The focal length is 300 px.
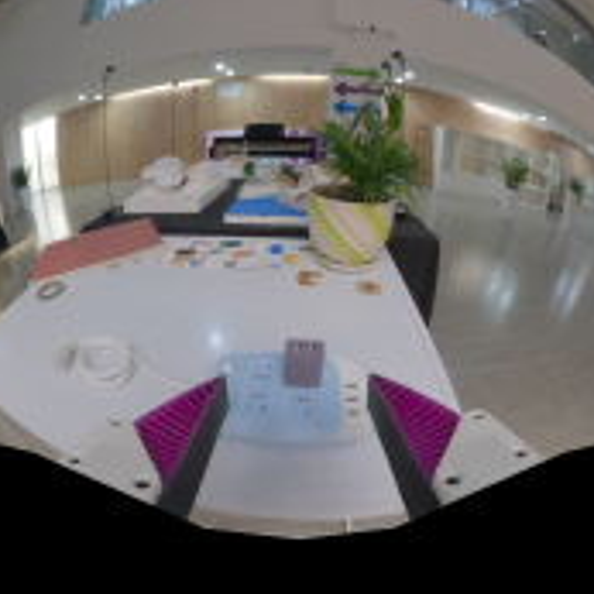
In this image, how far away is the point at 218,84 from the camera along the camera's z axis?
4.358m

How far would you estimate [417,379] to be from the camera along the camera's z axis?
14.22 inches

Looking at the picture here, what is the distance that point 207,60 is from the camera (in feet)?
9.874

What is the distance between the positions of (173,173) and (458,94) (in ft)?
18.065

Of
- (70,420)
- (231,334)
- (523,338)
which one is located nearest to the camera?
(70,420)

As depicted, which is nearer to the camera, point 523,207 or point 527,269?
point 527,269

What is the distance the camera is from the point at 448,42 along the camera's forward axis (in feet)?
7.688

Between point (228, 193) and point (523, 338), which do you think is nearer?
point (228, 193)

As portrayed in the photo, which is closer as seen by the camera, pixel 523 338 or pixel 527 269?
pixel 523 338

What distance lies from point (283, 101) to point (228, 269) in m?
5.231

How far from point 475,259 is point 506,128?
175.33 inches

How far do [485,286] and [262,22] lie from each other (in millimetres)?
3766

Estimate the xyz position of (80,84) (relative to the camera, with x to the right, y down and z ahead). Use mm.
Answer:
(-3491, -3227, 2792)

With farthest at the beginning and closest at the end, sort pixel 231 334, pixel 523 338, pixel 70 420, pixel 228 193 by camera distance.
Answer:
pixel 523 338, pixel 228 193, pixel 231 334, pixel 70 420

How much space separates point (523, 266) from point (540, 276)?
25.8 centimetres

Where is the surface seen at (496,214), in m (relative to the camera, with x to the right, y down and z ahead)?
(3.488, -1.347, 4.254)

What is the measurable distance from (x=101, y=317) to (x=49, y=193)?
8.020m

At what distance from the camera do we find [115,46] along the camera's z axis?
2400mm

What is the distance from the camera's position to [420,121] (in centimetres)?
471.7

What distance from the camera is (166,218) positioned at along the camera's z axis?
3.124ft

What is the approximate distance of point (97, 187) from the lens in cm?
529.1

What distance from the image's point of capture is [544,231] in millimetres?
3740

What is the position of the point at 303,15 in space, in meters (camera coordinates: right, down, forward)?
(0.074, -3.270, 2.326)
